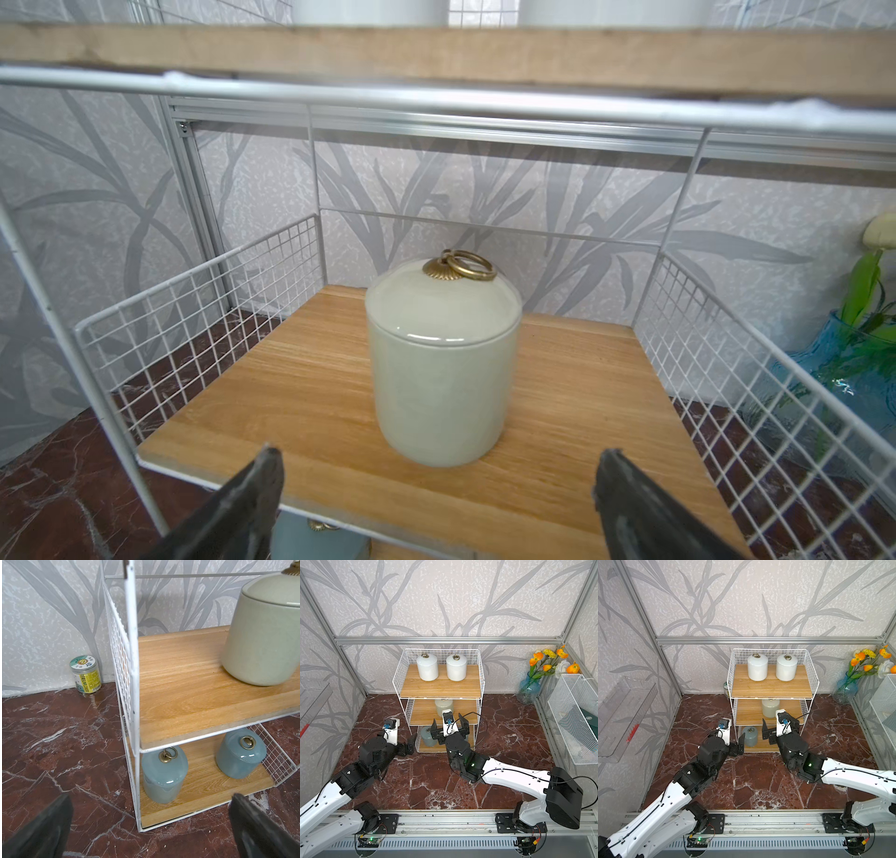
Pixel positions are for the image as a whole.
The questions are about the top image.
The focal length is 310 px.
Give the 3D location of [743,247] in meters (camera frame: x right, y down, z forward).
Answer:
(0.466, -0.051, 0.478)

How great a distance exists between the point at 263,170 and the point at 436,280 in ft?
1.98

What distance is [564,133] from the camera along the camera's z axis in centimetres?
44.1

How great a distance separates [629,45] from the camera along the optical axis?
62 millimetres

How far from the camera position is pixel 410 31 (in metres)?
0.07

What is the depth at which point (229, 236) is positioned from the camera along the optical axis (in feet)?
2.24

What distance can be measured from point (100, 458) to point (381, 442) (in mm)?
502

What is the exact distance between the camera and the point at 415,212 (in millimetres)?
574

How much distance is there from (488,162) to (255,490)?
0.51m

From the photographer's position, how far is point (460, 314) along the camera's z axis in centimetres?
13.1

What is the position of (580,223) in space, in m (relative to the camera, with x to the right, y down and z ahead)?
(0.235, -0.092, 0.519)

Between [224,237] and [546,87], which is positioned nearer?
[546,87]

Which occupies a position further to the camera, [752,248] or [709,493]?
[752,248]

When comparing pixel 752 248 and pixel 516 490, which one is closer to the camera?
pixel 516 490

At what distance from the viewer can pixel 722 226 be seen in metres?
0.48

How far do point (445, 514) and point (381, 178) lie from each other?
0.51 m

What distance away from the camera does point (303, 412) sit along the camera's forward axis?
188 millimetres
